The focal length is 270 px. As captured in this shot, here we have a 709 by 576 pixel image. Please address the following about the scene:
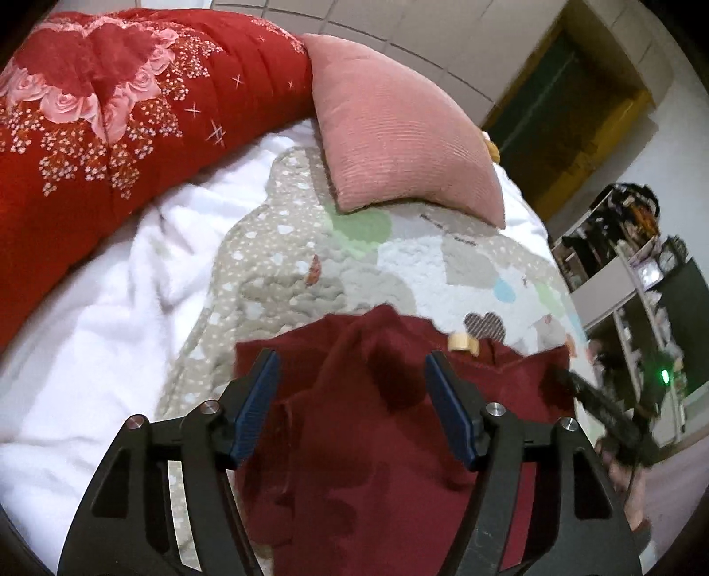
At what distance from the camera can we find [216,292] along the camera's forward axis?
206 mm

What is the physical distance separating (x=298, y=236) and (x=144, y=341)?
17.7cm

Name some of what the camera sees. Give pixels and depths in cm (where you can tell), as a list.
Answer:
- red floral duvet [111,133]
- white sheet [111,332]
- pink cushion [399,128]: 29.7 cm
- small dark red garment [377,421]: 17.4 cm
- patterned quilt [399,266]: 32.3 cm
- tan label [461,342]: 27.4 cm

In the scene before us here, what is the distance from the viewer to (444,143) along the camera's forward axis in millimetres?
323

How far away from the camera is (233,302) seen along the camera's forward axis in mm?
210

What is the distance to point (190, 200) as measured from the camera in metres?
0.246

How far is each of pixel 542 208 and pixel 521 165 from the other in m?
0.681

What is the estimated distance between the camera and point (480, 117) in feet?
4.978

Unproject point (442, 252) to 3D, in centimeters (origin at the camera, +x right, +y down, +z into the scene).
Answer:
(12.7, -5.2, 36.3)

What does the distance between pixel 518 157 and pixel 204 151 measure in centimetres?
328.7

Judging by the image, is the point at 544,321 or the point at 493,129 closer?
the point at 544,321

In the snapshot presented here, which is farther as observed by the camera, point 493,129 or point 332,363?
point 493,129

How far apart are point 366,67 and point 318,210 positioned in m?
0.262

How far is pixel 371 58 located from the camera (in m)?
0.333

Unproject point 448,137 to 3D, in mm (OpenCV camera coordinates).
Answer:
(139, -217, 328)

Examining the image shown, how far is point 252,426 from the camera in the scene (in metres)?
0.078

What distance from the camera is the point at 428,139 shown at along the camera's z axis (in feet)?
1.017

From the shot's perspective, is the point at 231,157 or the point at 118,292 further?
the point at 231,157
